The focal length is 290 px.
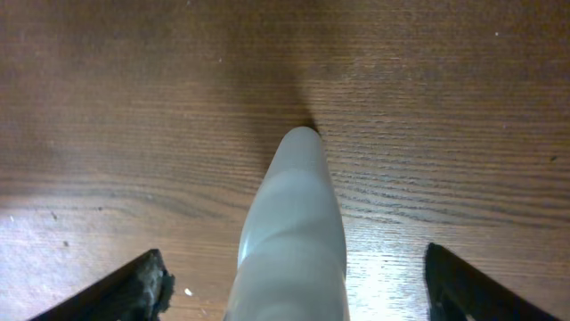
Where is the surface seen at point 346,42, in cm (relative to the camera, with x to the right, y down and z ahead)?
(3.4, -6.2, 15.4)

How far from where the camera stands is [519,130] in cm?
15.9

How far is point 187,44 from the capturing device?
160 mm

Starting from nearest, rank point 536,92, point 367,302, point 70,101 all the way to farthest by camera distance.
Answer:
point 536,92, point 70,101, point 367,302

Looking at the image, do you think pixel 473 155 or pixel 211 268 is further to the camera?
pixel 211 268

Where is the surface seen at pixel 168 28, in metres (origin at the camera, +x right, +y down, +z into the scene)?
(-0.063, -0.072, 0.159)

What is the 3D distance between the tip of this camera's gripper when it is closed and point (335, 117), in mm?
96

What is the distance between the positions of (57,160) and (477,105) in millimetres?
256

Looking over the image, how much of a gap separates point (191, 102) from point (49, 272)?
0.170 metres

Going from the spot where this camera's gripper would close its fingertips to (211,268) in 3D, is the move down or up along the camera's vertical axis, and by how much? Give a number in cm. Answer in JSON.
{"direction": "down", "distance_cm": 4.0}

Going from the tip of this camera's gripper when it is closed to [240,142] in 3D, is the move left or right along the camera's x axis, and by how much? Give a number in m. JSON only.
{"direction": "left", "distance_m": 0.025}

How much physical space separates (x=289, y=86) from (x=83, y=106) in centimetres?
12.6

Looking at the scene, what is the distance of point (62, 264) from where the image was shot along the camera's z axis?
0.676 ft

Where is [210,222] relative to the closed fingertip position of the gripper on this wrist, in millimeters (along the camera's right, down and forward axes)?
(-47, 6, 93)

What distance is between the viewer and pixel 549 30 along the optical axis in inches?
5.70

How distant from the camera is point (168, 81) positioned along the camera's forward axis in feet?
0.545

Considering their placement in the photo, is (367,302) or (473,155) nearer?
(473,155)

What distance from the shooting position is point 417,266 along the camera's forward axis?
0.608 feet

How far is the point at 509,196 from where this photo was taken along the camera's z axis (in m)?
0.169

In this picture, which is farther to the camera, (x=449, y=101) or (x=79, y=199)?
(x=79, y=199)

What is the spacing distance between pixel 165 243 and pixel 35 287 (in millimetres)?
113

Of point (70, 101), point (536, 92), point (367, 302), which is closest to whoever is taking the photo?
point (536, 92)

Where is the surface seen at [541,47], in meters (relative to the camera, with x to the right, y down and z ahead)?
(0.133, -0.057, 0.147)

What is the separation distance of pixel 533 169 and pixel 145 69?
0.230 metres

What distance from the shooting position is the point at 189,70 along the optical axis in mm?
164

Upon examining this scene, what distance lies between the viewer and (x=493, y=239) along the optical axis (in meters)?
0.176

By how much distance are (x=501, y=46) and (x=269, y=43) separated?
121 mm
